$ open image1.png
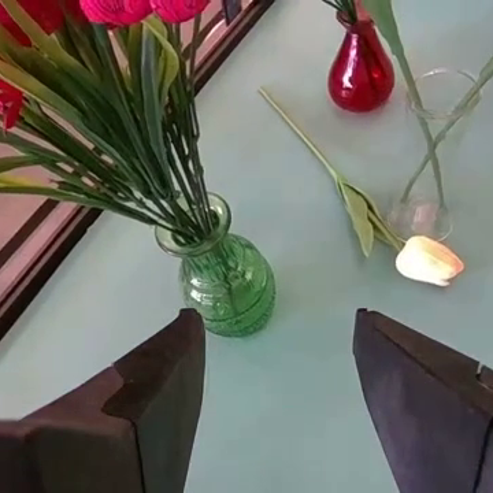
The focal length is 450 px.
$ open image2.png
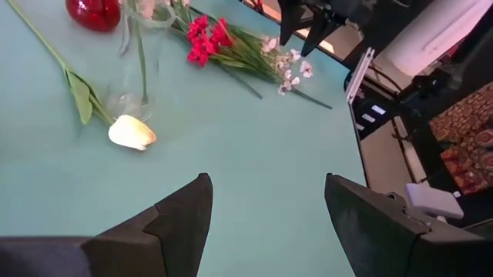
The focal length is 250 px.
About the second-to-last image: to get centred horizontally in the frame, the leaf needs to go left.
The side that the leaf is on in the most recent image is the left.
